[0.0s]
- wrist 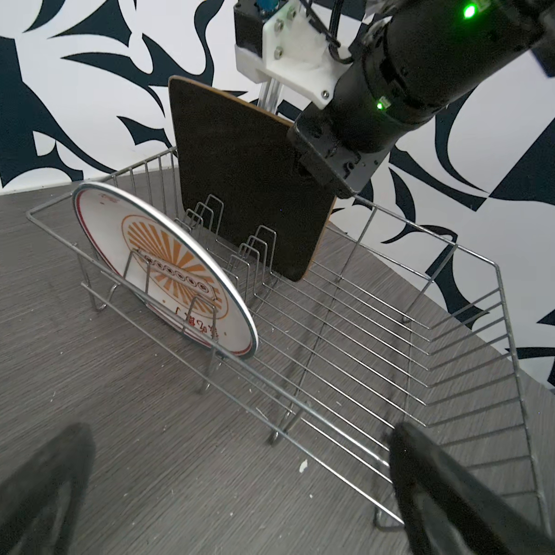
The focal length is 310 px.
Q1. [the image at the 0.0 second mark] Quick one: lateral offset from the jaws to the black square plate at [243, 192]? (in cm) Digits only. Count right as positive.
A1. 1.2

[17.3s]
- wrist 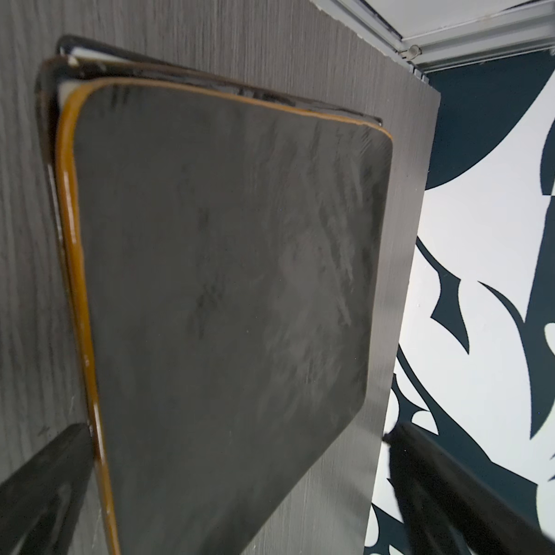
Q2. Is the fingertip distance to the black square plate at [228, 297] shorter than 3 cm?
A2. no

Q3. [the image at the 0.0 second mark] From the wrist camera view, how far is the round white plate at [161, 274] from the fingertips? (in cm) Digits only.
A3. 23.9

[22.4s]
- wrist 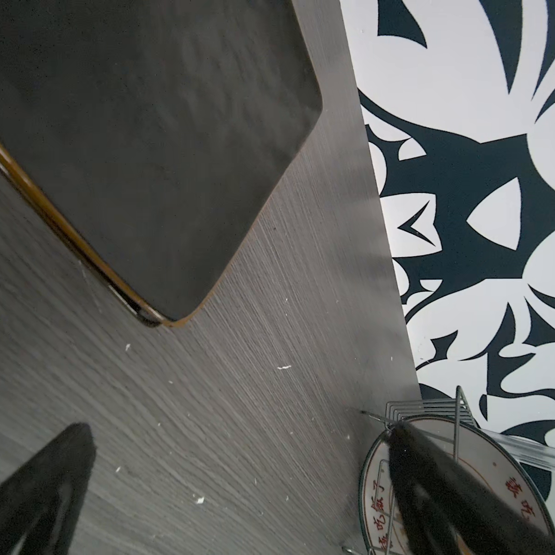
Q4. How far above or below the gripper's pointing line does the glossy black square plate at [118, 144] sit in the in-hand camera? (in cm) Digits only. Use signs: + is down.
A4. -7.4

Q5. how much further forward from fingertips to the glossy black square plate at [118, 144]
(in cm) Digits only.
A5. 6.0

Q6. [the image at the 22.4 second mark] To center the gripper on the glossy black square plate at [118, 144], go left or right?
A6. left

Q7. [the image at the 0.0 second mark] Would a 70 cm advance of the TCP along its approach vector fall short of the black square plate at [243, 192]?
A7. no

